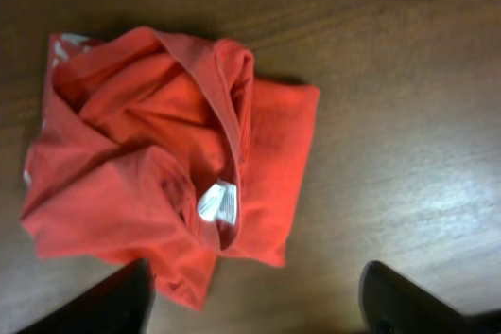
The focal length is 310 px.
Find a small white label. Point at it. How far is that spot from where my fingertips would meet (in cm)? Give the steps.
Where the fingertips would meet: pixel (255, 275), depth ≈ 9.5 cm
Small white label: pixel (217, 202), depth ≈ 24.1 cm
Forward = object depth − fingertip depth = 24.1 − 9.5 = 14.6 cm
Right of the fingertips ≈ -3.0 cm
Down from the fingertips ≈ -0.3 cm
Distance = √(forward² + right² + down²) = √(14.6² + (-3.0)² + (-0.3)²) = 14.9 cm
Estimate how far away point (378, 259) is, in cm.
30.6
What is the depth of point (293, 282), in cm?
31.5
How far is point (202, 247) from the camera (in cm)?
27.7
